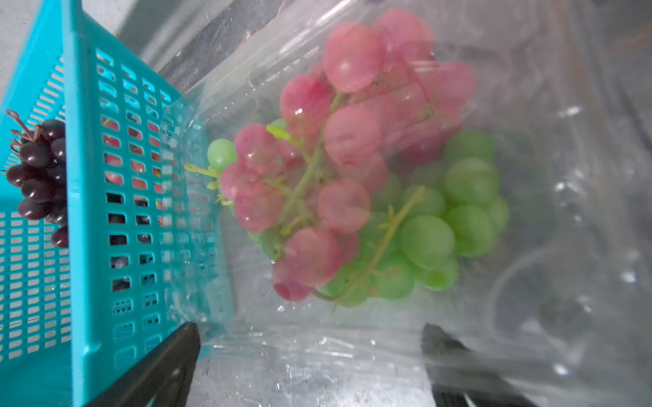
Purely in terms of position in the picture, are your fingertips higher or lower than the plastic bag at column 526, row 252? Lower.
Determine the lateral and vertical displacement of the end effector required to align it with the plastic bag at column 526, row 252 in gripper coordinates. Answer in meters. Right by 0.098 meters / up by 0.022 meters.
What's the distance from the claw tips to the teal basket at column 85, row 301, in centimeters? About 9.4 centimeters.
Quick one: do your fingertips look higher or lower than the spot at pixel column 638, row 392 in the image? Higher.
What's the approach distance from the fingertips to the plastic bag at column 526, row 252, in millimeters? About 24 millimeters.
